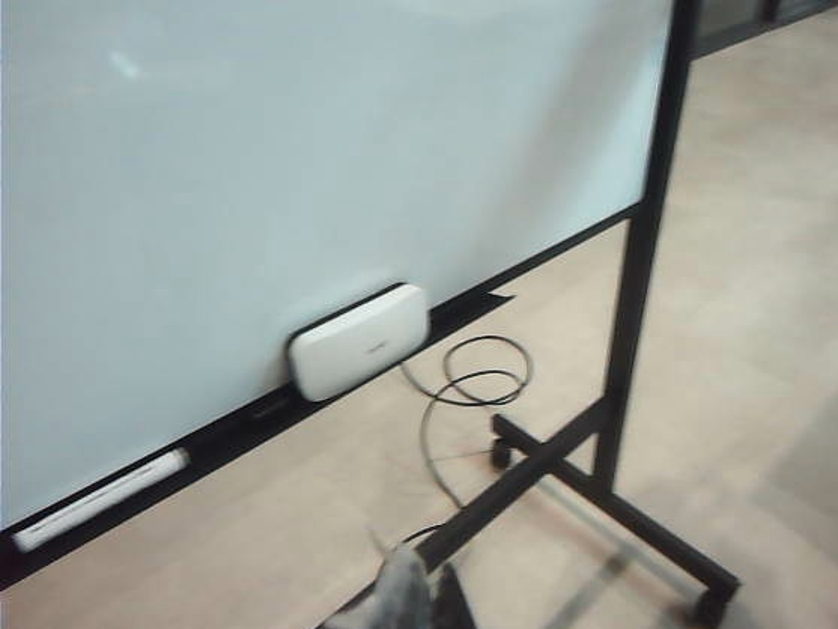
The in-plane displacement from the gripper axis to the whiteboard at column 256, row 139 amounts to 151 mm to the left and 38 mm down.
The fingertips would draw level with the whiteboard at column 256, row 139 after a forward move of 385 mm.
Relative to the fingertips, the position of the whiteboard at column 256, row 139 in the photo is higher.
